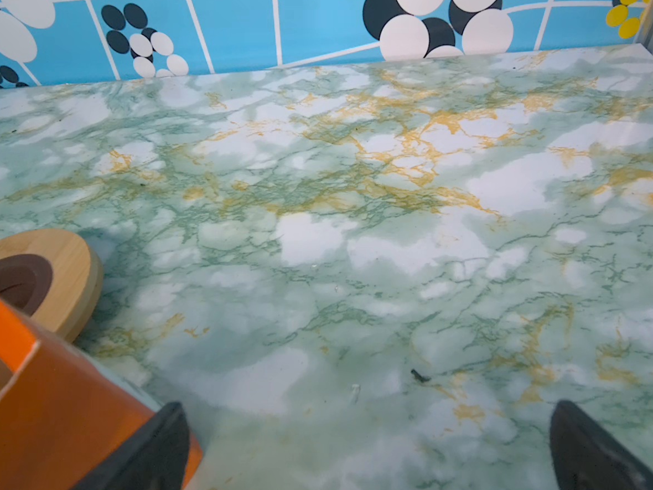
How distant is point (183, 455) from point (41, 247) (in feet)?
0.628

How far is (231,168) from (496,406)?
237 mm

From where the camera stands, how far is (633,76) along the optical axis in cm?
28.9

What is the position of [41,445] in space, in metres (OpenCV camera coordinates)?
(-0.063, 0.042, 0.097)

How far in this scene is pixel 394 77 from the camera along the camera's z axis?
13.59 inches

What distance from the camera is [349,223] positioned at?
0.802ft

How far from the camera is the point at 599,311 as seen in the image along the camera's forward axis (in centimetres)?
18.0

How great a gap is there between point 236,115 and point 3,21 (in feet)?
1.050

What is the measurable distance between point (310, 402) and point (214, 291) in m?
0.087

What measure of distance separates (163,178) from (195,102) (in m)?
0.104

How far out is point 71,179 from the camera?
324 mm

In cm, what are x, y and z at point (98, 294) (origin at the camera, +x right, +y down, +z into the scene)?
(-12.3, 2.4, 22.4)

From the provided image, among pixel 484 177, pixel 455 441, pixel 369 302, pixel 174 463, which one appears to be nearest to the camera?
pixel 174 463

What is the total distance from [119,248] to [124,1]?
11.64 inches

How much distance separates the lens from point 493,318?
0.189 m

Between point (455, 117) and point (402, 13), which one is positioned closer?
point (455, 117)

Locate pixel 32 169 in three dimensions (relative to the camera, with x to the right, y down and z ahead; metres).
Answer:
(-0.246, -0.062, 0.342)

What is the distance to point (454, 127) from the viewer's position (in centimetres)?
28.6

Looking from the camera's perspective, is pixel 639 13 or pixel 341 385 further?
pixel 639 13

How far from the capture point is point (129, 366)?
213 mm

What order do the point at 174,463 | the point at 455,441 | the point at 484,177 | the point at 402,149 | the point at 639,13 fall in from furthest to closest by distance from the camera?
the point at 639,13, the point at 402,149, the point at 484,177, the point at 455,441, the point at 174,463

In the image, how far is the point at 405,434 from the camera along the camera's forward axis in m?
0.167
